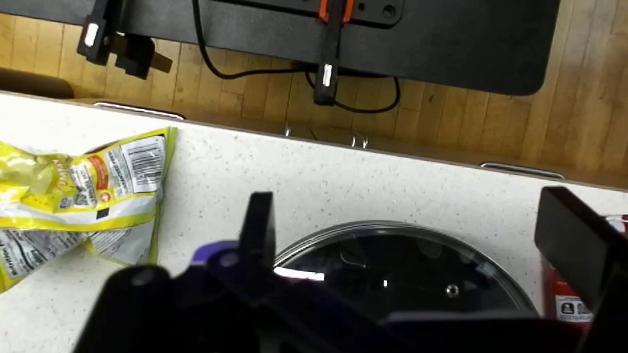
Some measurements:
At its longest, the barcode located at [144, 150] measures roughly 4.2cm.
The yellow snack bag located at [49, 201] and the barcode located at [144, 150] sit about 7.7cm from each other.
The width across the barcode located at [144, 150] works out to 2.7cm.
